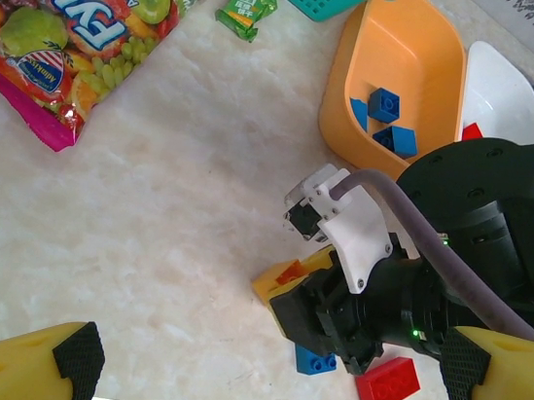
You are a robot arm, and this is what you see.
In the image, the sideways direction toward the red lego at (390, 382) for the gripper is right.
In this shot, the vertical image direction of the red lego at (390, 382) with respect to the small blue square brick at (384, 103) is down.
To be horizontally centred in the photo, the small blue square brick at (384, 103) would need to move left.
